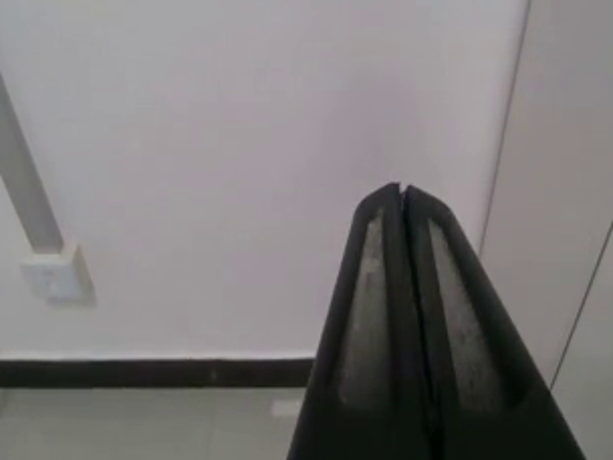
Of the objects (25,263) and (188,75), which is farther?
(25,263)

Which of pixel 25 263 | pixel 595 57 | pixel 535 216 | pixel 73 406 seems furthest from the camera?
pixel 73 406

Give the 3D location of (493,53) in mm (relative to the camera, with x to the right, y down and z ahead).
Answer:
(189, -180, 662)

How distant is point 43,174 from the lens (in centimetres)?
76.8

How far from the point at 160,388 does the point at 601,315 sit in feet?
2.297

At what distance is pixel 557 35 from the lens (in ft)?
1.773

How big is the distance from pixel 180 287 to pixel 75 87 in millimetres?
303

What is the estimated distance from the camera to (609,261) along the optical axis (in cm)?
47.8

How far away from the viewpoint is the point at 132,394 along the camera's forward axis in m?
1.013

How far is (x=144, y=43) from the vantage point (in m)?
0.667

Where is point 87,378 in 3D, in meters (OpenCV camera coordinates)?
(-0.329, 0.223, 1.000)

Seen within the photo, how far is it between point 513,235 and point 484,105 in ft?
0.467

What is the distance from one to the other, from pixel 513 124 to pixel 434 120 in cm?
8.5

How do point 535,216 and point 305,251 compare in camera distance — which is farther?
point 305,251

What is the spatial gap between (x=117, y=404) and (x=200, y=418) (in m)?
0.128

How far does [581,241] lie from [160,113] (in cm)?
44.9

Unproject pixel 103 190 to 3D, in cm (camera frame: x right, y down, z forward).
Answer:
(-23.8, -4.5, 78.3)

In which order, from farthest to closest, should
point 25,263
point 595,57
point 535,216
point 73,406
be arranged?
point 73,406 → point 25,263 → point 535,216 → point 595,57

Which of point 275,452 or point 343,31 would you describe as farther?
point 275,452

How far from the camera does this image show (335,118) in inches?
28.25

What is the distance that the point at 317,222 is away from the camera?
813 mm

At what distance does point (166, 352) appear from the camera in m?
0.977

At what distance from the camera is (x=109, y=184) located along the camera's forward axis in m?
0.779
